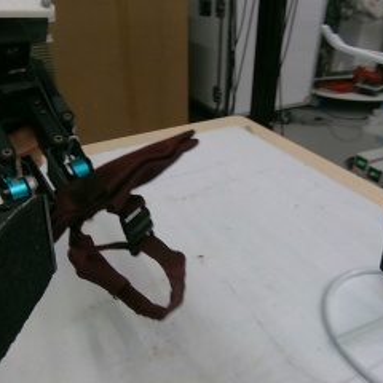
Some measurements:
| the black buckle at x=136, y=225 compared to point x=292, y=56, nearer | The black buckle at x=136, y=225 |
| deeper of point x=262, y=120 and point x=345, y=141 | Point x=345, y=141 |
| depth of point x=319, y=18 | 2.37 m |
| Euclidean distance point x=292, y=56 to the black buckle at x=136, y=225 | 2.54 m |
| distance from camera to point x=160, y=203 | 0.45 m |
